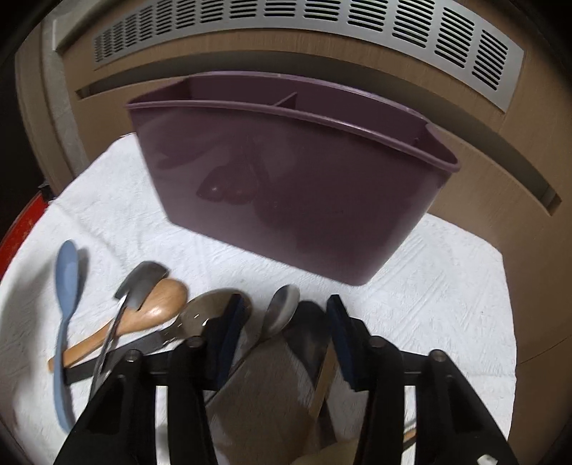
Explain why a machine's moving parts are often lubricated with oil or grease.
Lubrication reduces friction between the parts, so they wear less and stay cooler.
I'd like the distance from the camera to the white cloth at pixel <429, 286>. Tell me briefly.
15.0 cm.
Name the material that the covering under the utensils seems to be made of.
White woven fabric
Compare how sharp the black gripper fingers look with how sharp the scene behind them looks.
The gripper fingers in the foreground look softer and blurrier than the scene behind them.
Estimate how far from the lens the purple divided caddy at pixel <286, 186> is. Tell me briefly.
Approximately 10.1 cm.
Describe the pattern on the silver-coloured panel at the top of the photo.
It has rows of narrow, dark slots arranged in repeated groups along its curve.
